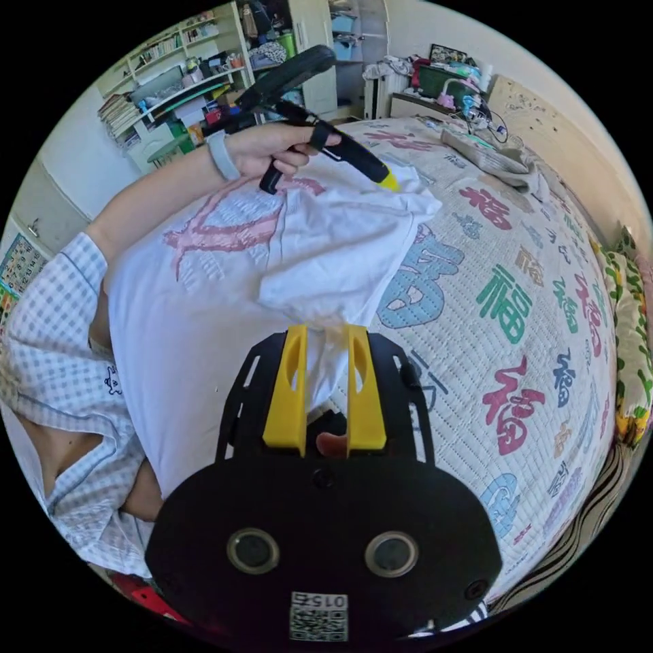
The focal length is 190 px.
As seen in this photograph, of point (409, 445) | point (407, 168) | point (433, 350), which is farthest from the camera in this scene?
point (407, 168)

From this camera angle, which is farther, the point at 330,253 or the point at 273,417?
the point at 330,253

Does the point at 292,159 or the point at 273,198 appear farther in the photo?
the point at 273,198

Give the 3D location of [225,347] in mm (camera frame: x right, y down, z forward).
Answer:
(-109, 21, 192)

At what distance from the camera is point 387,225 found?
0.712 feet

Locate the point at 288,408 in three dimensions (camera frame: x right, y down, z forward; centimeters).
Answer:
(-1.3, 3.0, 6.8)

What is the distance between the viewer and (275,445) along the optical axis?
57 mm

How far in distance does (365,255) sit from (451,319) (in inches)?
4.66

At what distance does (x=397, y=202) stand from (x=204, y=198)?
36.0cm

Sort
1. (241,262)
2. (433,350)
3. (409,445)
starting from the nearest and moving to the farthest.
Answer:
(409,445)
(433,350)
(241,262)

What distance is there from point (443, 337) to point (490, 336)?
68 mm

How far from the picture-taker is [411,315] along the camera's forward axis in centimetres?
18.5

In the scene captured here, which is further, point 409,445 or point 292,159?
point 292,159

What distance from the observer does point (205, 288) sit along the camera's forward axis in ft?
0.705

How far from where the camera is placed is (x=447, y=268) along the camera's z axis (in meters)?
0.200

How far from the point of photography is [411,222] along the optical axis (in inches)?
8.54

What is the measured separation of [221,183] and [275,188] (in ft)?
0.515

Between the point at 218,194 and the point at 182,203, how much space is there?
9.7 centimetres

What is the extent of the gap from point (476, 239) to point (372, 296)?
0.208 meters

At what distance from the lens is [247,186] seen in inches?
11.12

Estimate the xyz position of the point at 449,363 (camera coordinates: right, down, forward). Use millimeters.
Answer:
(126, 35, 168)

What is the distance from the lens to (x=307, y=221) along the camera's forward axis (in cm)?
23.3

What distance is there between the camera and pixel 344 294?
0.634 feet
